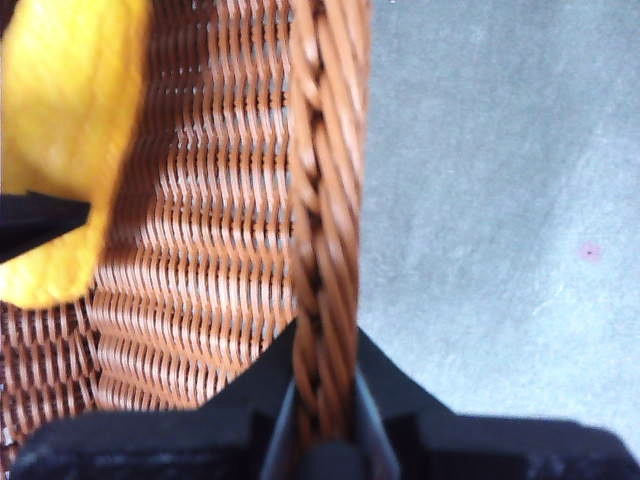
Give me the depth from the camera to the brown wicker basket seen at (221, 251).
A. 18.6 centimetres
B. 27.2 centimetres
A.

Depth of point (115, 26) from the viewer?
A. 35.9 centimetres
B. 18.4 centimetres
B.

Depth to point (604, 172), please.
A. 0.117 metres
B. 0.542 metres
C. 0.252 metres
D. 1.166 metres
C.

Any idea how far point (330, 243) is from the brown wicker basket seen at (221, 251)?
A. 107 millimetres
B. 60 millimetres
A.

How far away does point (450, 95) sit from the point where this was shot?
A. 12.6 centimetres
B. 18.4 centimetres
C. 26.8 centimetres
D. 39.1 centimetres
C.

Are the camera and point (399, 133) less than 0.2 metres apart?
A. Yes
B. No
B.

